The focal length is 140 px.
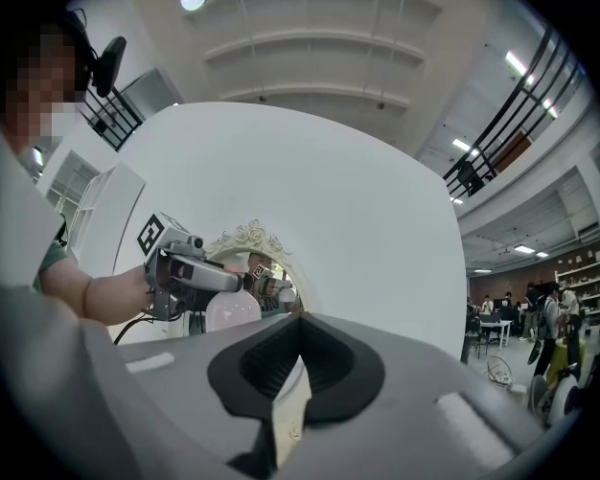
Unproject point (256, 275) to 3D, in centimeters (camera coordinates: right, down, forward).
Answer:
(-14.0, 11.4, 44.5)

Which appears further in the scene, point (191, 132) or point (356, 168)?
point (191, 132)

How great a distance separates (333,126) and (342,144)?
0.531ft

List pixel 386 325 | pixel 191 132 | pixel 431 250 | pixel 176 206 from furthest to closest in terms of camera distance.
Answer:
pixel 191 132 > pixel 176 206 > pixel 431 250 > pixel 386 325

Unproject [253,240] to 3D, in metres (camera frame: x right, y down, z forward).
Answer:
(-0.147, 0.003, 0.445)

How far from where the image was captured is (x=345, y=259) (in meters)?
0.430

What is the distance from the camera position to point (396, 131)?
9.527 feet

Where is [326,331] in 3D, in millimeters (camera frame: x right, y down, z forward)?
(16, 54, 76)

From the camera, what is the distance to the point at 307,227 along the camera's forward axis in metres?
0.462

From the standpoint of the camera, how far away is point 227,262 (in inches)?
18.59

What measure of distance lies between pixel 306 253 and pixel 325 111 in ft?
12.030

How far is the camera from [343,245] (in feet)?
1.454

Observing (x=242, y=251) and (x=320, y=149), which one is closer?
(x=242, y=251)

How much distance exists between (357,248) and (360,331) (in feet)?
1.300

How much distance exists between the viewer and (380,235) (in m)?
0.455

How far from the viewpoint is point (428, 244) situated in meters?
0.446

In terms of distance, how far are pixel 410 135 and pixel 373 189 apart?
4117 mm

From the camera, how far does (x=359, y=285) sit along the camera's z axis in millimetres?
404

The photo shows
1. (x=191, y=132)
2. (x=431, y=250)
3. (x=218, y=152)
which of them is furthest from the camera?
(x=191, y=132)

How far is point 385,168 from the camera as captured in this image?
0.558 m

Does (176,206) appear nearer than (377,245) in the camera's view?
No

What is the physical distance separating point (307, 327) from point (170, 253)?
223mm

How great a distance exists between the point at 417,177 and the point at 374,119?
12.595ft
